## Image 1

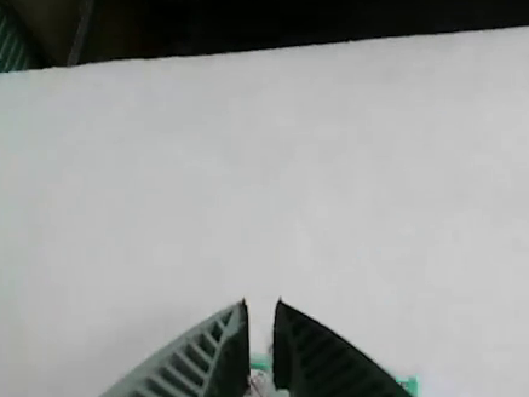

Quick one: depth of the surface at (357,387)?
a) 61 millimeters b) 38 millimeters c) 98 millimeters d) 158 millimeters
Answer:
c
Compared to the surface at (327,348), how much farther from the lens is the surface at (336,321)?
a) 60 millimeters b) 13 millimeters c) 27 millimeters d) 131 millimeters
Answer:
a
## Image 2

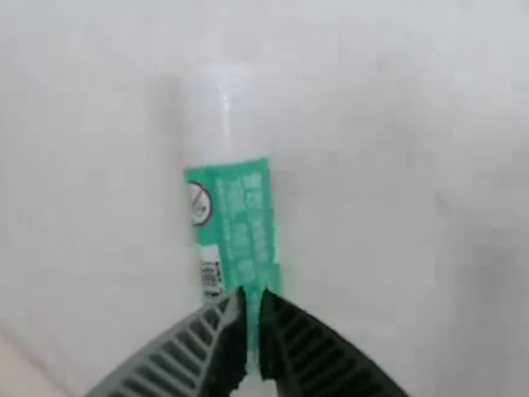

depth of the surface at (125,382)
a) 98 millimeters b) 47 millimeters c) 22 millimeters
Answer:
a
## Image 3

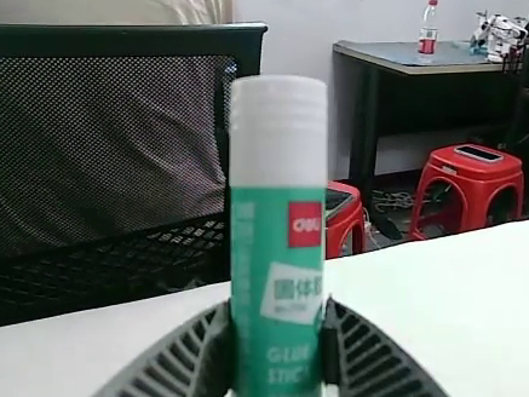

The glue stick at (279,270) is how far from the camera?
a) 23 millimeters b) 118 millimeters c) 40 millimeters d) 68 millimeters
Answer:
b
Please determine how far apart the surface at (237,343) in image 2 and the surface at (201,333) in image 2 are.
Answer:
11 millimeters
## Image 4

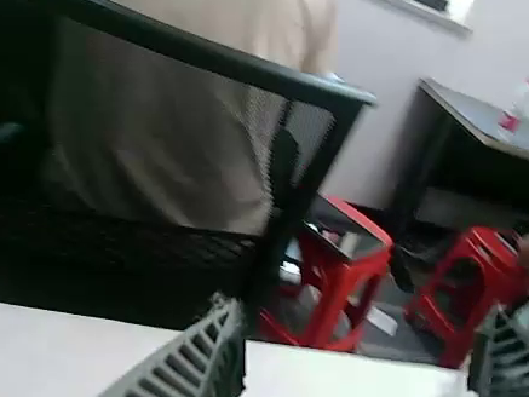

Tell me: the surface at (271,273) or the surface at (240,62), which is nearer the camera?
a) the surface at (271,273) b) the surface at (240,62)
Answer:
b
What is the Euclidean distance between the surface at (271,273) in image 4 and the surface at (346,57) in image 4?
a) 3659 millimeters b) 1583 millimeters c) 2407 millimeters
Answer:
b
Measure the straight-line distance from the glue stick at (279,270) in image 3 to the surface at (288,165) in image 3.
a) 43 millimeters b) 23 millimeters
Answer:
b
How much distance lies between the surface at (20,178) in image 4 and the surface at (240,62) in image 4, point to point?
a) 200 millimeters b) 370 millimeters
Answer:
b
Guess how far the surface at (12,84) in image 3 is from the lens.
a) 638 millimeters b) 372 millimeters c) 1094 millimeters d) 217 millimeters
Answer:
a
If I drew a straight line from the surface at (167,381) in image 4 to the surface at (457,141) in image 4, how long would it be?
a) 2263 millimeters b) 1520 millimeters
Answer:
a
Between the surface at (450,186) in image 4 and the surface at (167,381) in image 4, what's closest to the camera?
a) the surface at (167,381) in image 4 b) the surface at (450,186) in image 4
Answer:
a
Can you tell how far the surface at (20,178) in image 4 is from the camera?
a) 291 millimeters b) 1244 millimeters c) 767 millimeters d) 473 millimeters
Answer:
c
